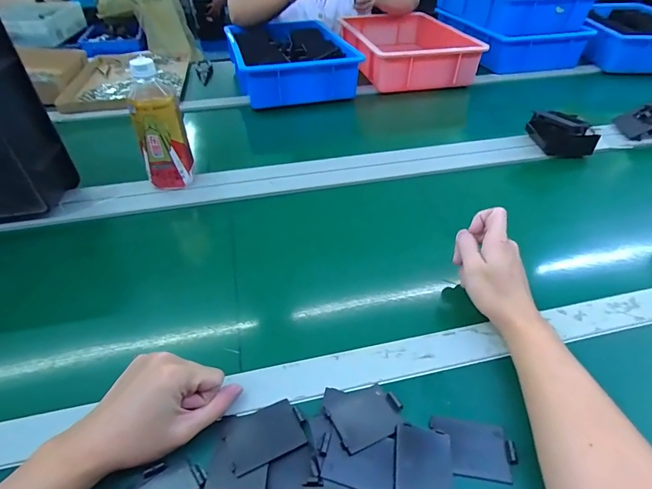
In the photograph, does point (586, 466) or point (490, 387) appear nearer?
point (586, 466)

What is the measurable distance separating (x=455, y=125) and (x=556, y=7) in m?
0.38

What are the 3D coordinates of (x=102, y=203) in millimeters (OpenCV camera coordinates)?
(-341, -62, 585)

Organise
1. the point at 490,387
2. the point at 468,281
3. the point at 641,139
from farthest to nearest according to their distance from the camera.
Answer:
the point at 641,139
the point at 468,281
the point at 490,387

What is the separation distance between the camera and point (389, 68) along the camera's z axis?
2.909 ft

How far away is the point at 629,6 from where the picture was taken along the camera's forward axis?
1.27m

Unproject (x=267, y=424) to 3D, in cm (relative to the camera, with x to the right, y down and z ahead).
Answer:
(-5.0, 15.3, 32.7)

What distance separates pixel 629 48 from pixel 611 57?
42 millimetres

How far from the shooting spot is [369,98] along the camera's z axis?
92.3cm

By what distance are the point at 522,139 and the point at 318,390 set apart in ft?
2.10

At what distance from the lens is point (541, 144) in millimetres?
713

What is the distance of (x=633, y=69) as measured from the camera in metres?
1.05

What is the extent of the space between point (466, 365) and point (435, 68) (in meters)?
0.77

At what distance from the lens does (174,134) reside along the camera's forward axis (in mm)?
570

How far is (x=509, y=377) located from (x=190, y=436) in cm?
28.8

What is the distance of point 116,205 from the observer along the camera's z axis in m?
0.59

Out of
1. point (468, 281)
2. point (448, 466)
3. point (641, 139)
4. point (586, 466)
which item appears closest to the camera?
point (586, 466)

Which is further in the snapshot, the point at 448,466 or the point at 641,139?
the point at 641,139

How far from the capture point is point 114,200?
59.4cm

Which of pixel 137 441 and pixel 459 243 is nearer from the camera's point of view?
pixel 137 441

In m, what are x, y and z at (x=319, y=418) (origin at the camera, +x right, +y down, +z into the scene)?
(-0.005, 0.147, 0.322)

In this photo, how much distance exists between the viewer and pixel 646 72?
3.452 feet

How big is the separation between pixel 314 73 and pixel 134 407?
751mm
